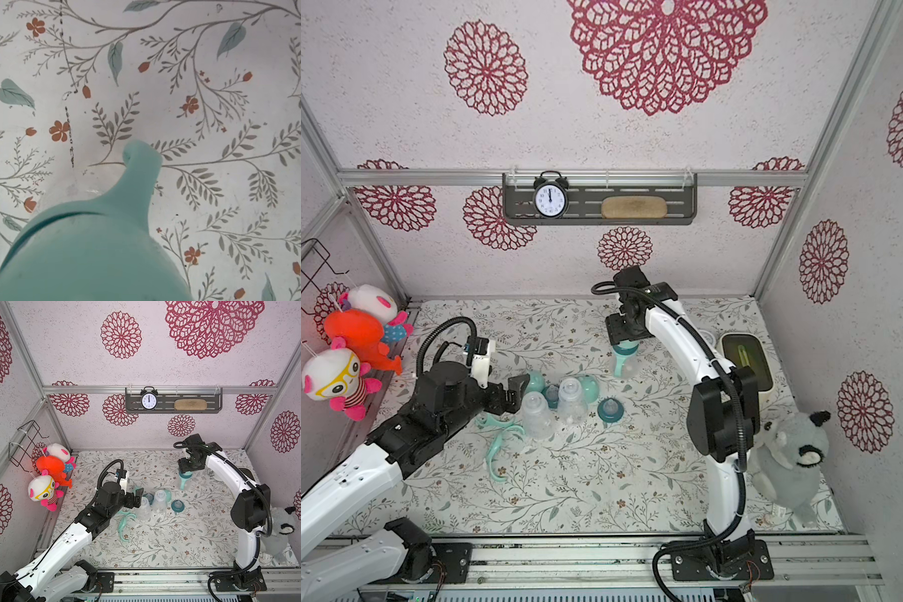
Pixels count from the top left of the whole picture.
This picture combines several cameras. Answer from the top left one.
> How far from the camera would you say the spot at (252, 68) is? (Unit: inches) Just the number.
11.0
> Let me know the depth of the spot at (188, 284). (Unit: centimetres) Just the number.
26.7
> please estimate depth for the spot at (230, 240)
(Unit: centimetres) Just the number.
27.4
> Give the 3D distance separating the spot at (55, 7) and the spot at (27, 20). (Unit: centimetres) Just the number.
2.4
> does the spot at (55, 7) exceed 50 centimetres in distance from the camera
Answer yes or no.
No
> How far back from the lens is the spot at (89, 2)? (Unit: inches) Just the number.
9.9
